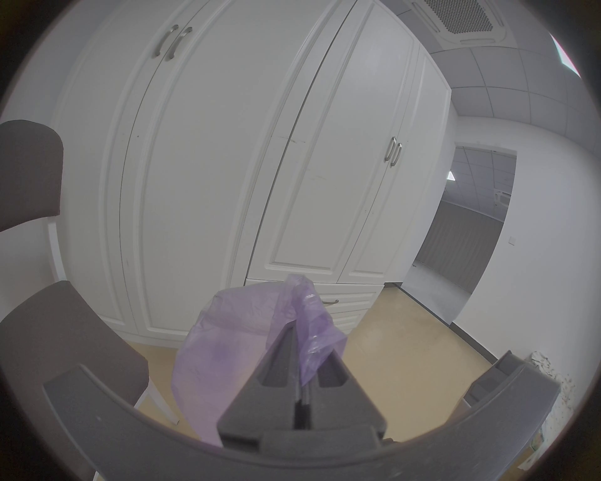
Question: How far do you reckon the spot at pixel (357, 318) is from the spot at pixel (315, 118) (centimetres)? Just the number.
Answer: 104.7

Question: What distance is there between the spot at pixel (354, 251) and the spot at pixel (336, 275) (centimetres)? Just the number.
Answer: 12.9

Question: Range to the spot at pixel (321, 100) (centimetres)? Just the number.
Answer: 37.2

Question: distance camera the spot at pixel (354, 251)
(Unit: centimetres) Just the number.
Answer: 66.9

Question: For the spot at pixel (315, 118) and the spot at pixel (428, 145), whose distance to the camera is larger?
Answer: spot at pixel (428, 145)

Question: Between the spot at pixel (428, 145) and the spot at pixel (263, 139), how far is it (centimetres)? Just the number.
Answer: 78.8

